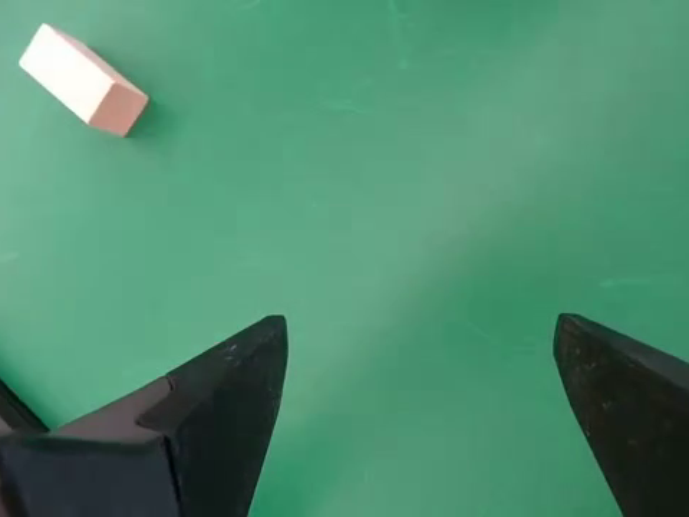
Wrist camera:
In this image, the depth of the tan block is roughly 25 cm.
Measured across, the tan block comes to 3 cm.
